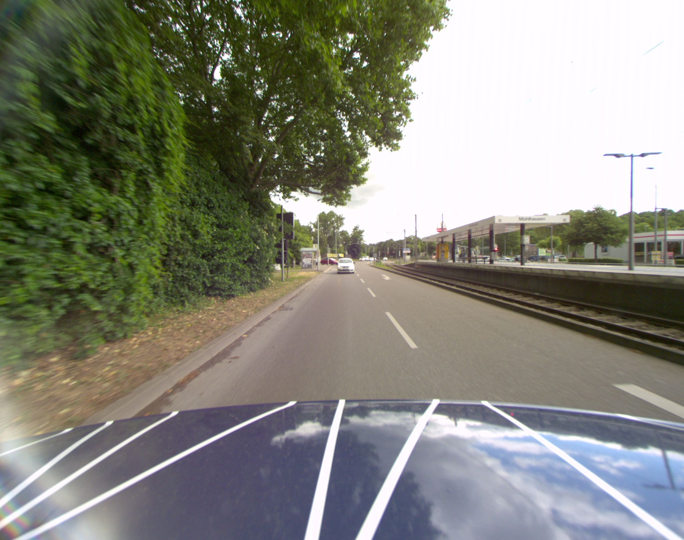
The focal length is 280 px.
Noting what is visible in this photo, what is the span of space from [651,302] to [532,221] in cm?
844

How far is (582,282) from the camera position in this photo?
30.2 ft

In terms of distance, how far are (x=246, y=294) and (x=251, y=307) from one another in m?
2.27

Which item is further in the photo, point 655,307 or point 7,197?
point 655,307

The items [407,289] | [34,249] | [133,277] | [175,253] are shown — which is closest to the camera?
[34,249]

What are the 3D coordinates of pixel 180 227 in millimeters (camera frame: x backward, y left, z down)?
(-7184, 4183, -1099)

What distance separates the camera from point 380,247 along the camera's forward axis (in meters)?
55.5

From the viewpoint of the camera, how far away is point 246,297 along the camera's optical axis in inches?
413

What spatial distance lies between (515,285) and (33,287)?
646 inches

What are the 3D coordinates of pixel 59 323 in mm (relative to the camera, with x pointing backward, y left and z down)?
(-3517, 3530, 669)

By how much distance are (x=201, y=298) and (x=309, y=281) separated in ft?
32.6

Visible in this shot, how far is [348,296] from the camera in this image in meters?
11.9

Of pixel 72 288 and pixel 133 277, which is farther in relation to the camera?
pixel 133 277

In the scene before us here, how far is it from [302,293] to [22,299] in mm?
10485

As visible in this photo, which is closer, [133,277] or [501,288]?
[133,277]

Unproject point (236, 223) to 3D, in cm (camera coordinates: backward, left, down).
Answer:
(-907, 343, -153)

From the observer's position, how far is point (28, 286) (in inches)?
114

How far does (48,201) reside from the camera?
3062 millimetres

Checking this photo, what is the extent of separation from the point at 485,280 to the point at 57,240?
18.7 m

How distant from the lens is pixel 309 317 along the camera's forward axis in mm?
8029

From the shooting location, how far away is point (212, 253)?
26.0 ft

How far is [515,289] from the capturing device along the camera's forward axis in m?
14.0

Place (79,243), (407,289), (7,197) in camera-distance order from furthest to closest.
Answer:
(407,289), (79,243), (7,197)
